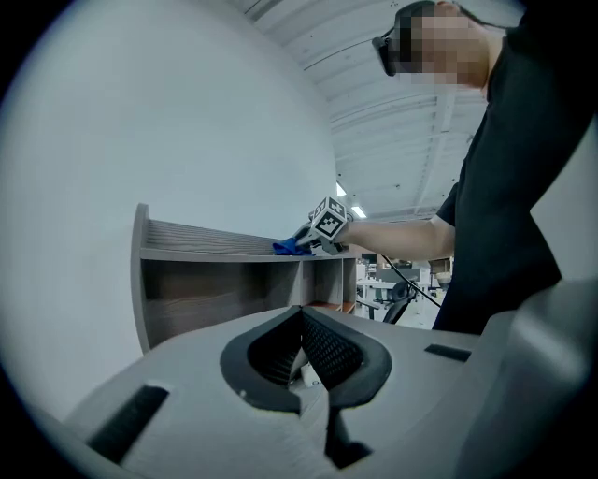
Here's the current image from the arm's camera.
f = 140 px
Give the depth of pixel <263, 181> relative to the camera. Round it.

approx. 0.43 metres

the camera and pixel <234, 120> more than 0.8 metres apart? Return a boolean.

false

Give the depth of pixel <173, 194> relative to the camera. Round it.

approx. 0.22 metres

hey which is further back, pixel <376, 152> or pixel <330, 210>

pixel <376, 152>

Would you say pixel <420, 156> is behind pixel <335, 268>, depth-wise, from the camera's view? Return a boolean.

true

Length of the straight line joining pixel <234, 120> and pixel <330, 210>? Round it.

approx. 0.40 metres

